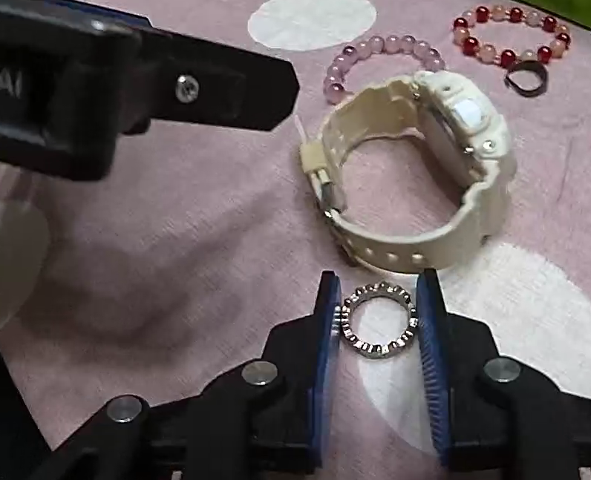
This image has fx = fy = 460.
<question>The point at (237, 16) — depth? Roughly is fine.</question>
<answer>245 mm</answer>
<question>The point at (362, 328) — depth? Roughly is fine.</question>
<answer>129 mm</answer>
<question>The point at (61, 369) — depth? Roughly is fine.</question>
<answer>137 mm</answer>
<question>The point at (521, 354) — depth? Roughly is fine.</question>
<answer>114 mm</answer>
